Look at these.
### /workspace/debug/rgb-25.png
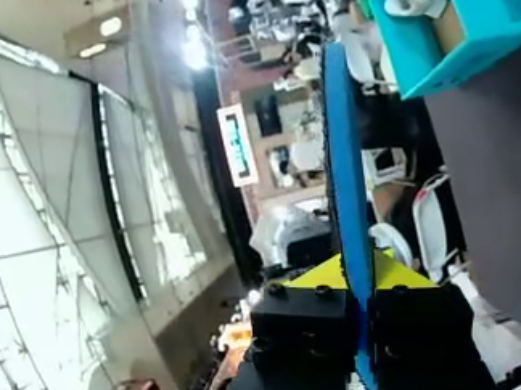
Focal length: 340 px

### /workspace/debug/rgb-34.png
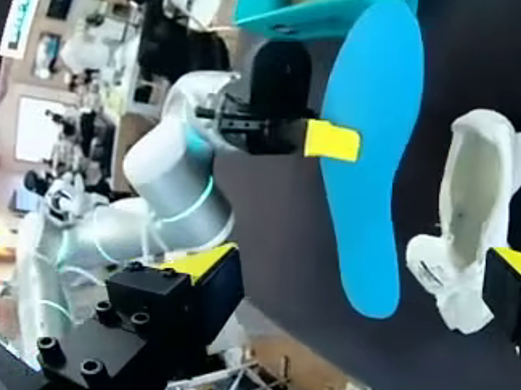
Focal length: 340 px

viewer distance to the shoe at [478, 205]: 35 cm
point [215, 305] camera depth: 10 cm
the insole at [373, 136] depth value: 22 cm
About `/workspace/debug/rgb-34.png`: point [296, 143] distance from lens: 26 cm
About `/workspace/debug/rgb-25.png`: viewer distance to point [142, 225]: 627 cm
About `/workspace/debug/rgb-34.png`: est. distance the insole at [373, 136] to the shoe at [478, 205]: 23 cm
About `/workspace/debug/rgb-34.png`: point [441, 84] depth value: 42 cm
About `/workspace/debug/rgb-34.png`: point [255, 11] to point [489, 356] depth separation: 31 cm
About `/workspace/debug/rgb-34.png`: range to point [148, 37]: 152 cm
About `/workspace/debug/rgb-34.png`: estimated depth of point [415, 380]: 47 cm
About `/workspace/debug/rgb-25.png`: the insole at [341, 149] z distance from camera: 9 cm
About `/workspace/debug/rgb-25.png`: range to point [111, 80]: 577 cm
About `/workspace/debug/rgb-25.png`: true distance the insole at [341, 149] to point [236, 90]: 678 cm
